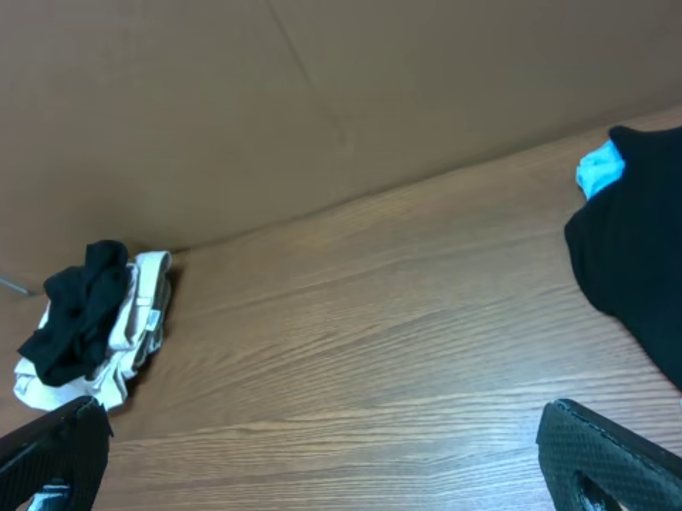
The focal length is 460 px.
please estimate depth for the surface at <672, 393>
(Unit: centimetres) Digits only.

50.4

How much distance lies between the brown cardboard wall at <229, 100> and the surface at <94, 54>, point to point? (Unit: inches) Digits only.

6.9

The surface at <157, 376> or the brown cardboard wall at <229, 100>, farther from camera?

surface at <157, 376>

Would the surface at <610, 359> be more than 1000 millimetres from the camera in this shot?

no

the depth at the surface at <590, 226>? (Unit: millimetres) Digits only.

622

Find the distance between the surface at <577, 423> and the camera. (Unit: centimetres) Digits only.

8.4

